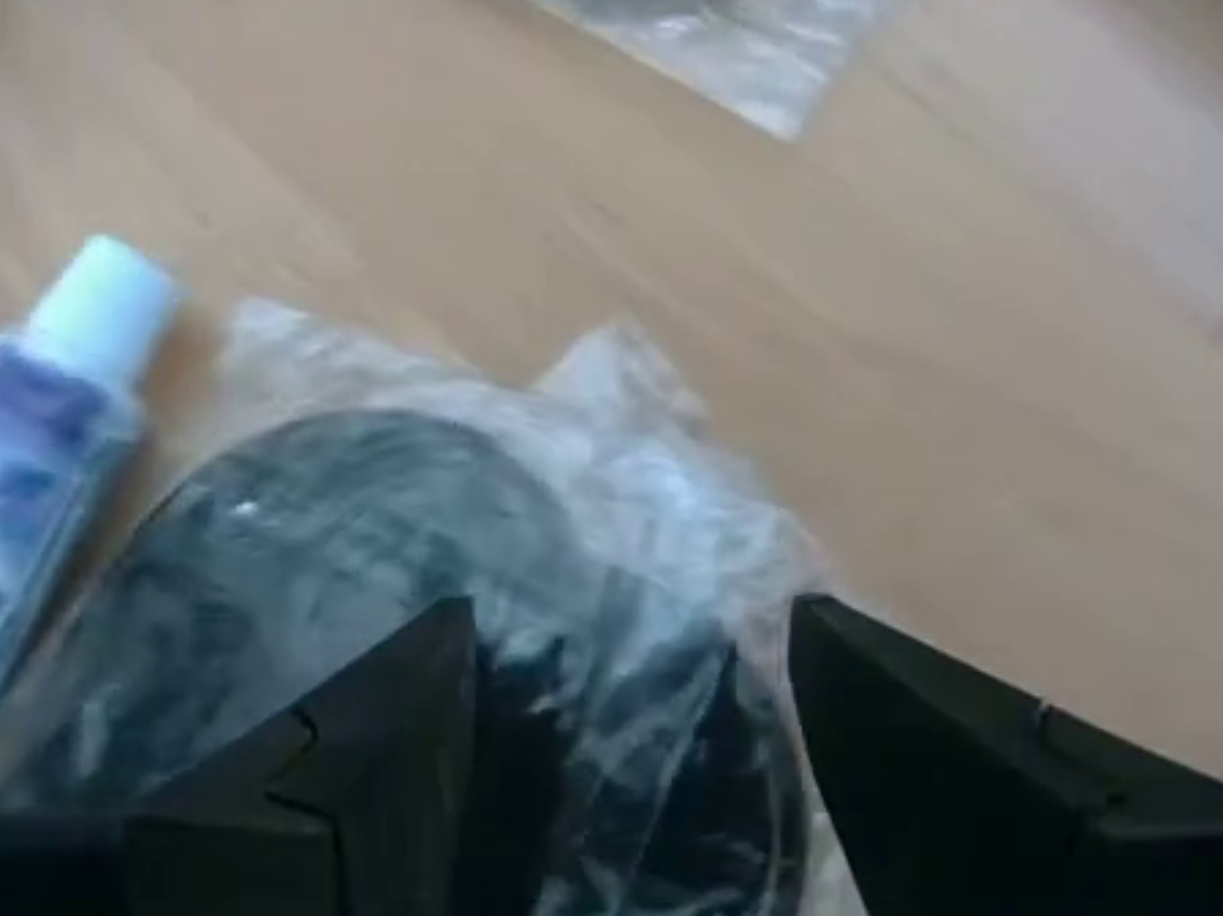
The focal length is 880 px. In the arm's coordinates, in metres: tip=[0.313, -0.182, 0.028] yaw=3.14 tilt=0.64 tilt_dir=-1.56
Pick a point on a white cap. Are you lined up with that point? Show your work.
White cap: pixel (101, 313)
Spot straight below the gripper: (618, 646)
Error right in the image ≈ -0.079 m
Error up in the image ≈ 0.051 m
Image right, in the arm's axes = (cos(yaw), sin(yaw)) = (cos(3.14), sin(3.14)) = (-1.000, 0.002)
Image up, in the arm's axes = (-sin(yaw), cos(yaw)) = (-0.002, -1.000)
Move = error right * image right + error up * image up = -0.079 * (-1.000, 0.002) + 0.051 * (-0.002, -1.000) = (0.079, -0.051) m
Target = tip + move = (0.313, -0.182) + (0.079, -0.051) = (0.392, -0.233) m
Length of the move = sqrt(0.079^2 + (-0.051)^2) = 0.094 m
Lined up (within 0.02 m)? 0.094 >= 0.02, so no
